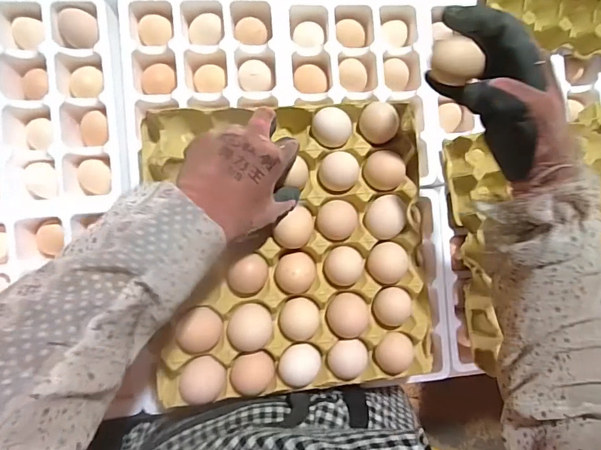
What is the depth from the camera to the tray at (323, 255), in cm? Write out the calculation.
Edge pixels: (286, 106), (286, 390)
True span across the line of sight ≈ 29.3 cm
Span in pixels = 390 - 106 = 284 px
Focal length ≈ 420 px
Distance = focal length * true span / span in pixels = 420 * 29.3 / 284 = 43.3 cm
